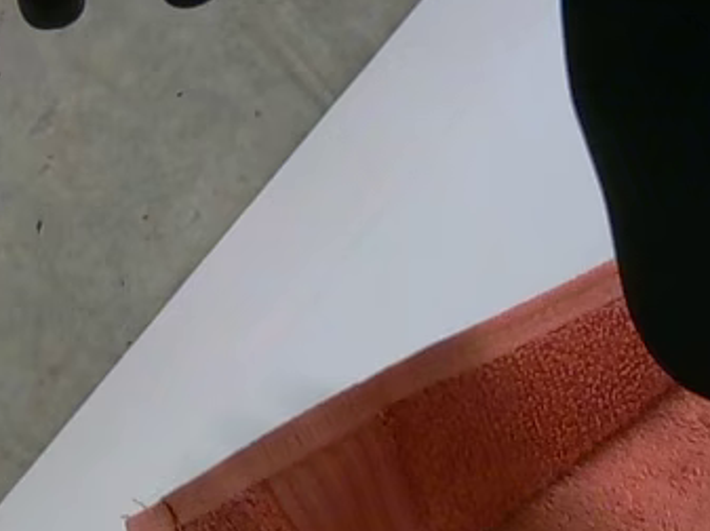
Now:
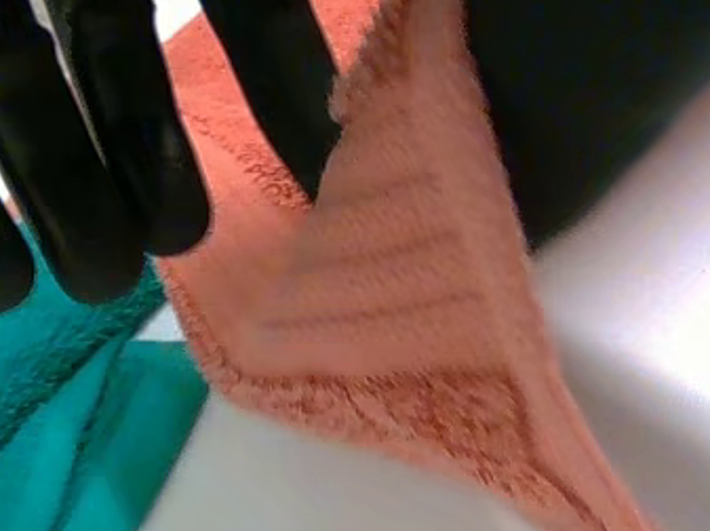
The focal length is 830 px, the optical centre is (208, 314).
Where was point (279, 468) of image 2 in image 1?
out of view
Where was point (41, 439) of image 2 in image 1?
out of view
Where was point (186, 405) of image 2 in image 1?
out of view
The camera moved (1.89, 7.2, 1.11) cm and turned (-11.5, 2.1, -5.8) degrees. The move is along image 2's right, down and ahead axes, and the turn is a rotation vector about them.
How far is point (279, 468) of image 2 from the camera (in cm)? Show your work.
Match in image 1: out of view, so can't triangulate
Depth ≈ 17.9 cm
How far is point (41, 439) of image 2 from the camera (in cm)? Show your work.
Match in image 1: out of view, so can't triangulate
Depth ≈ 22.5 cm
